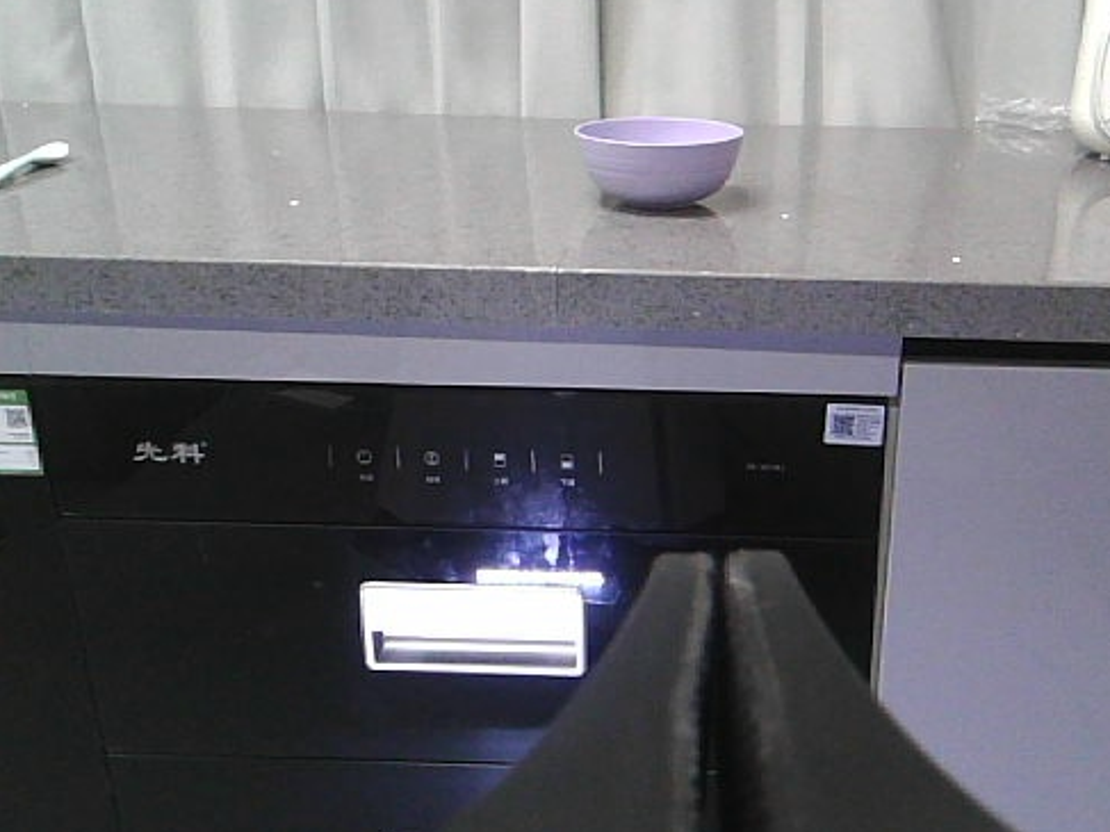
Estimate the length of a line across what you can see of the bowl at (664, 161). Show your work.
True span ≈ 11.0 cm
Edges: (586, 161), (732, 161)
Span in pixels = 732 - 586 = 146 px
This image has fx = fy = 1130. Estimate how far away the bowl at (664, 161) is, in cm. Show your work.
Distance from the camera = focal length * true span / span in pixels = 1130 * 11.0 / 146 = 85.1 cm
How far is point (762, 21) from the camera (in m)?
1.290
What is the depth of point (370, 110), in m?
1.331
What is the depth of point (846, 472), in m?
0.785
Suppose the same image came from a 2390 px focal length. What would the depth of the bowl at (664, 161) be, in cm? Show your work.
Distance from the camera = focal length * true span / span in pixels = 2390 * 11.0 / 146 = 180.1 cm
